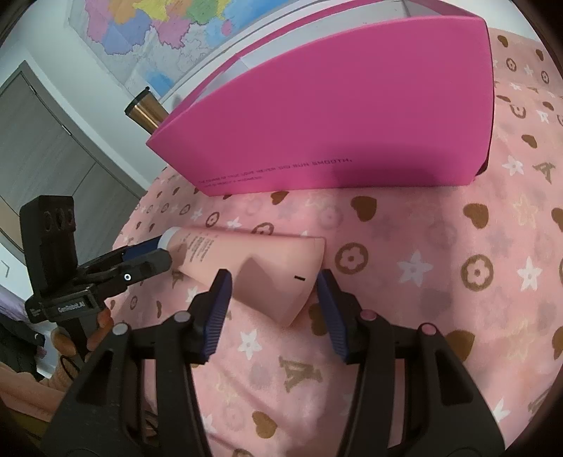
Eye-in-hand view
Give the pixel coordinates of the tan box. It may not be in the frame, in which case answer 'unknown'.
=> unknown
Point to the magenta box, then give the depth in centimeters. It may not be in the frame, in which case answer 'unknown'.
=> [334, 116], 10.3 centimetres
